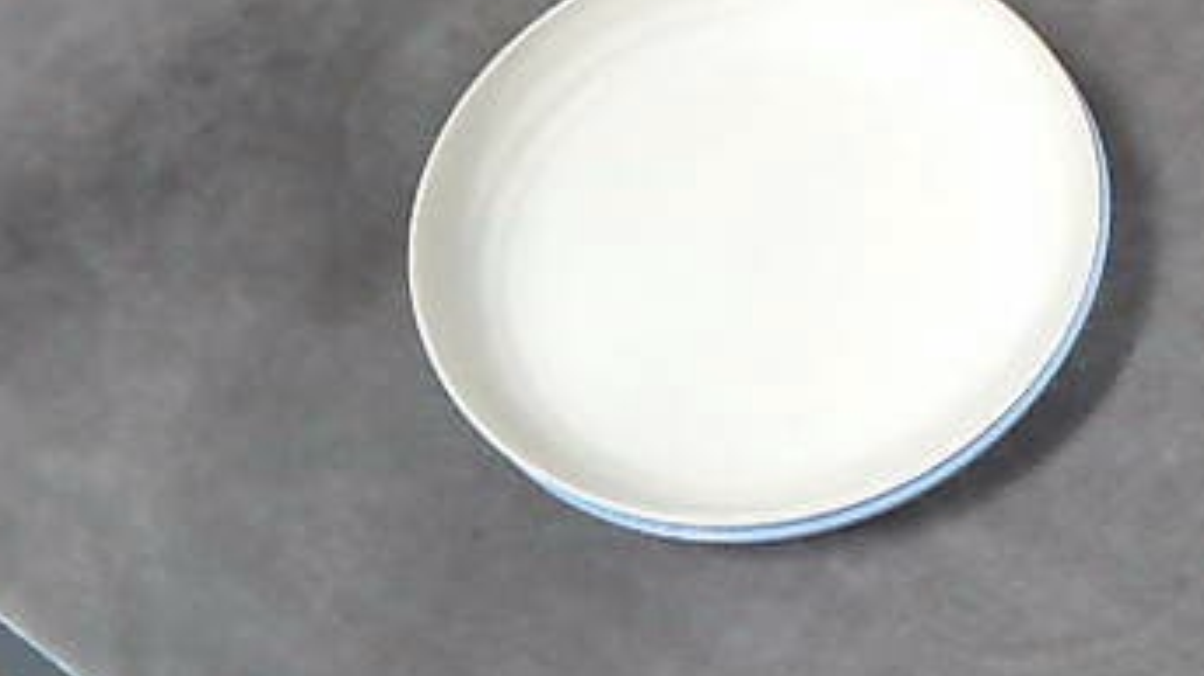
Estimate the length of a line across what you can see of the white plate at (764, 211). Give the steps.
Physical size ≈ 19.9 cm
Opposite edges: (475, 426), (1043, 47)
Apparent size = √((1043 - 475)² + (426 - 47)²) = 683 px
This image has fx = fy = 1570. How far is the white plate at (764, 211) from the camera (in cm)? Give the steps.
Depth = focal length · physical size / apparent size = 1570 · 19.9 / 683 = 45.7 cm
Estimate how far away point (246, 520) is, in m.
0.487
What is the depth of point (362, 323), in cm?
51.0
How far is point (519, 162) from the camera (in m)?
0.505
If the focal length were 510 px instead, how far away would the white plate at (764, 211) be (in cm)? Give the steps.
Depth = focal length · physical size / apparent size = 510 · 19.9 / 683 = 14.9 cm
